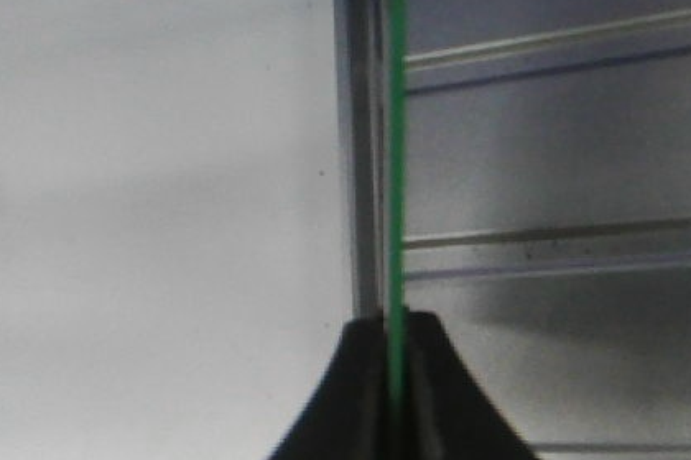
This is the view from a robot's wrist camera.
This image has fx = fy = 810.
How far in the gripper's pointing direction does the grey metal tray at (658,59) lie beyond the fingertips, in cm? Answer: Roughly 8 centimeters
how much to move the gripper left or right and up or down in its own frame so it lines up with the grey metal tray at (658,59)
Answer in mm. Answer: Right 59 millimeters, up 27 millimeters
